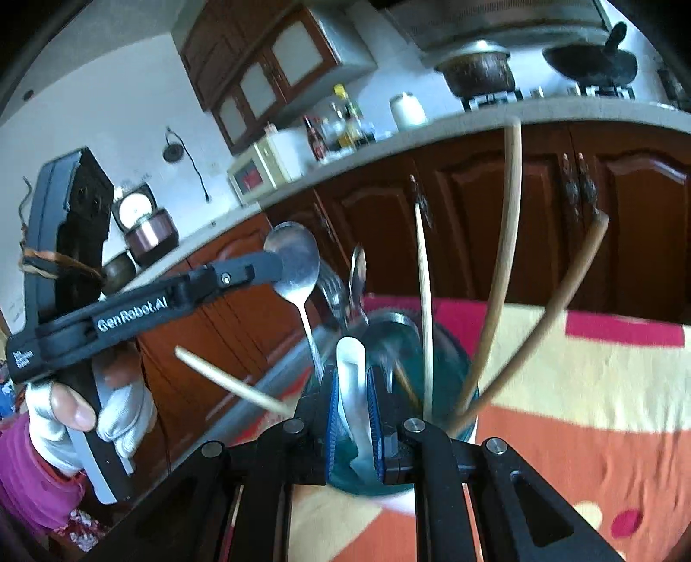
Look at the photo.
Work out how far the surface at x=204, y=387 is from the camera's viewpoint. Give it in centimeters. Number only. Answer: 103.1
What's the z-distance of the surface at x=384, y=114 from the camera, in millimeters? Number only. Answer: 1023
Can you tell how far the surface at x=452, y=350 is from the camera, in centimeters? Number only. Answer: 15.9
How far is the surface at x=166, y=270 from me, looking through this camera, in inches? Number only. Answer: 34.2
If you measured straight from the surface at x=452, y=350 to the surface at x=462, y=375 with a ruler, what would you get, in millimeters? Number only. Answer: 17
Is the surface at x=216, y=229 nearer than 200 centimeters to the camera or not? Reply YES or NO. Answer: YES.
